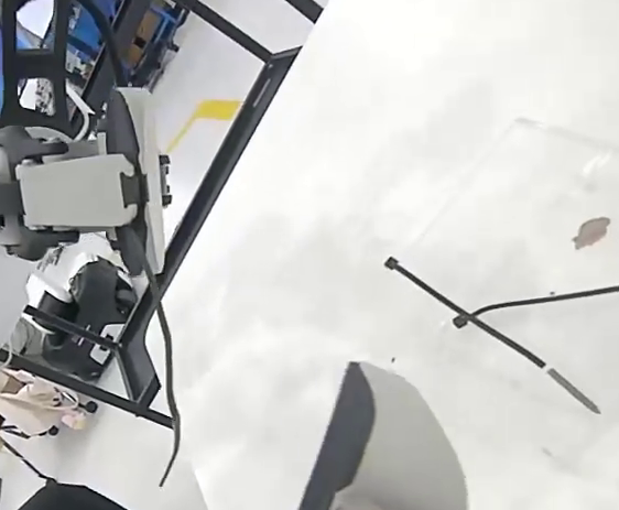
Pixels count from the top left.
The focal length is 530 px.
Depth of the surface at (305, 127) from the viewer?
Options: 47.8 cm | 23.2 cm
47.8 cm
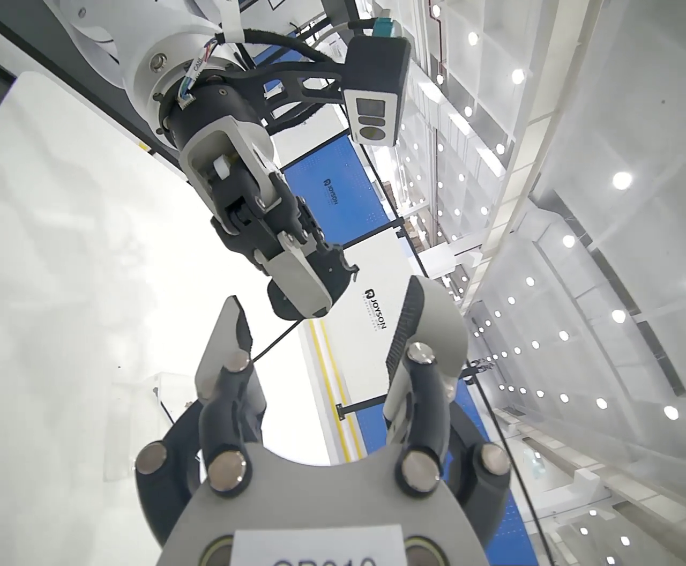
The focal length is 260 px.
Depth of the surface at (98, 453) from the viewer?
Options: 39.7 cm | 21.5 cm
21.5 cm
